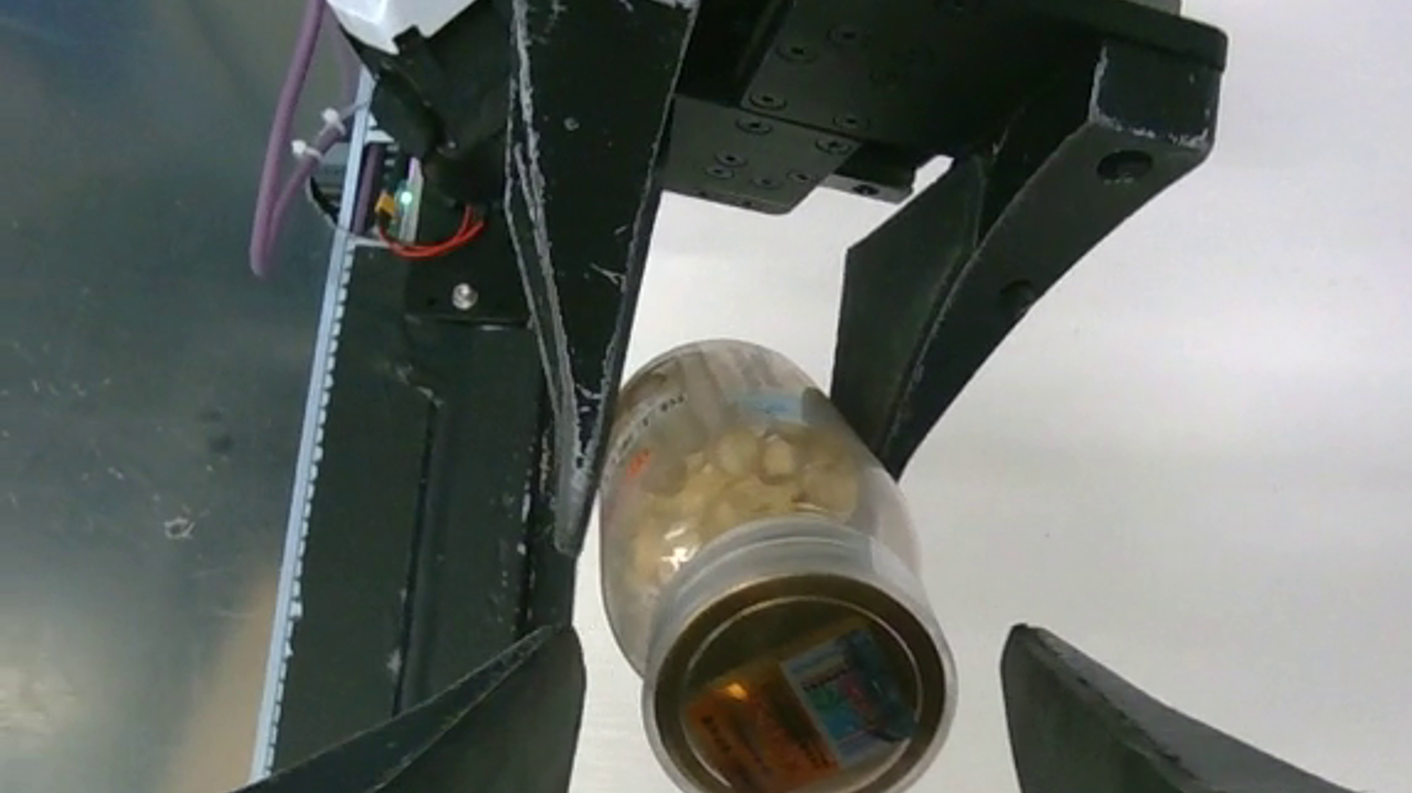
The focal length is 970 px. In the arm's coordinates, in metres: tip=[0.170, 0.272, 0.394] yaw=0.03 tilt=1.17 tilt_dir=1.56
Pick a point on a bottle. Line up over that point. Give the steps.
Bottle: pixel (770, 611)
Spot straight below the gripper: (792, 646)
Offset right in the image ≈ -0.006 m
Offset up in the image ≈ -0.002 m
Image right, in the arm's axes = (cos(yaw), sin(yaw)) = (cos(0.03), sin(0.03)) = (1.000, 0.030)
Image up, in the arm's axes = (-sin(yaw), cos(yaw)) = (-0.030, 1.000)
Move = offset right · image right + offset up · image up = -0.006 · (1.000, 0.030) + (-0.002) · (-0.030, 1.000) = (-0.006, -0.002) m
Goal = tip + move = (0.170, 0.272) + (-0.006, -0.002) = (0.164, 0.270) m
Length of the move = √((-0.006)² + (-0.002)²) = 0.006 m
Lined up already (within 0.02 m)? 0.006 < 0.02, so yes
